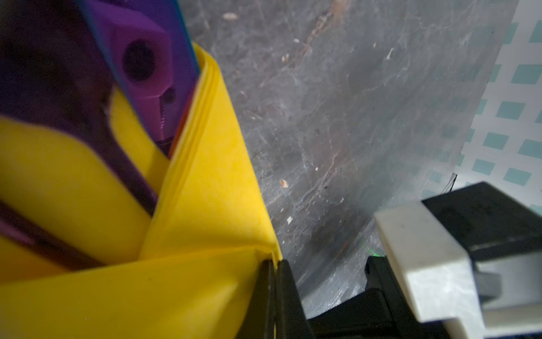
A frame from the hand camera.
How far are the surface at 261,254 and the surface at 99,83 from each other in mm?
79 mm

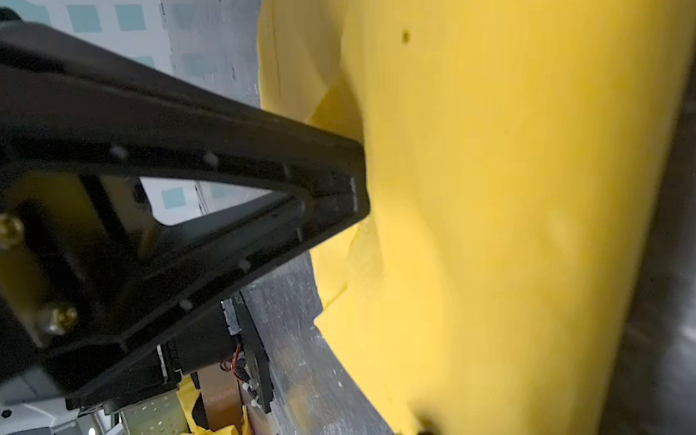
How far are the surface at 461,432 and the surface at 40,256 from each other in mm?
89 mm

